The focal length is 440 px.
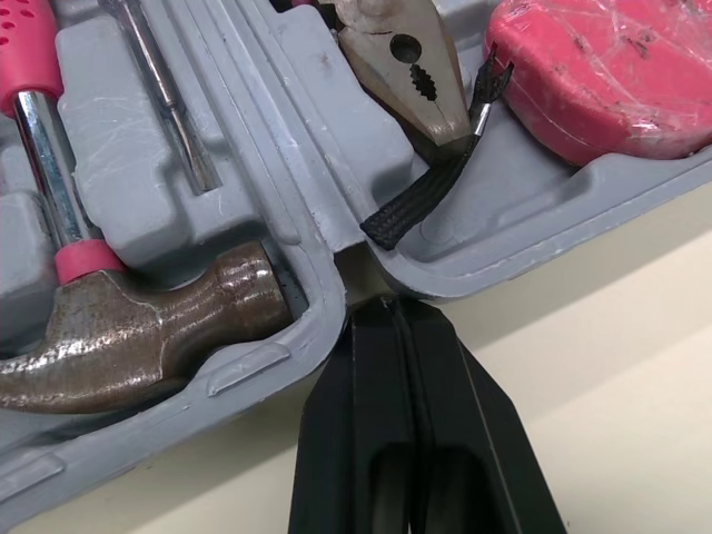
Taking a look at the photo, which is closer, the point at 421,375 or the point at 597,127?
the point at 421,375

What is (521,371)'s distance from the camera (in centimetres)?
10.0

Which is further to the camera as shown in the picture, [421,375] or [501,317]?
[501,317]

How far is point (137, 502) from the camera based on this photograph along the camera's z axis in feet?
0.298

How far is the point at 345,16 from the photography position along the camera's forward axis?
107mm

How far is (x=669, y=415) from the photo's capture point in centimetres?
9.8

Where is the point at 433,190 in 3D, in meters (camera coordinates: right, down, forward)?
(0.016, -0.017, 0.093)

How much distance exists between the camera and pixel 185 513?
9.0 cm

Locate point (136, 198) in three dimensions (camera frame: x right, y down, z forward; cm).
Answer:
(-4.7, -1.5, 9.1)

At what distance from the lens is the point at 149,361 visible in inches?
3.14

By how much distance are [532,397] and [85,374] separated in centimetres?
9.2

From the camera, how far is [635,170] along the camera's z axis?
9.3 cm

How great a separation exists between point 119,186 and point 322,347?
5.6 centimetres

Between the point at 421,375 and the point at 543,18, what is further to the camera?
the point at 543,18

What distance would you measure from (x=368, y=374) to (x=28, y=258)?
0.073 m

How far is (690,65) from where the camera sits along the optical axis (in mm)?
95

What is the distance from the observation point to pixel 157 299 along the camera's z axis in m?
0.085

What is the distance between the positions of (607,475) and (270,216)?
0.091 metres

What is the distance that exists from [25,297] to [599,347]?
0.412ft

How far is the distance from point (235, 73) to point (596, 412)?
112 millimetres

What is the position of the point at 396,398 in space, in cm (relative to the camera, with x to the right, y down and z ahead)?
(0.6, 2.0, 6.7)
